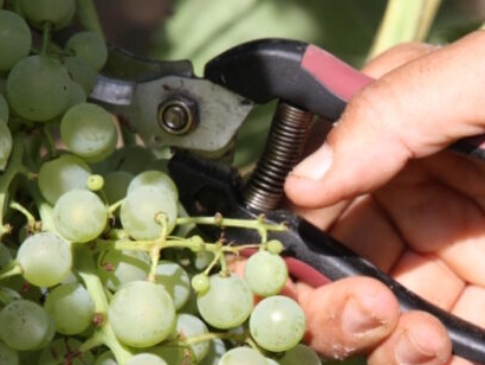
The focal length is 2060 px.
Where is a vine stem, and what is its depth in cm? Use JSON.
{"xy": [1, 206], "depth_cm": 53.6}
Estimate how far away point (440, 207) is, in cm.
68.7
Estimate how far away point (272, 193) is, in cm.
60.8
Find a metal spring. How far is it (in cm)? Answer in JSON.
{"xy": [278, 157], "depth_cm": 60.2}
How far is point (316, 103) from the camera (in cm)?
58.5
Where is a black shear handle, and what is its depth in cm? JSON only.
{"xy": [341, 82], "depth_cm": 58.5}
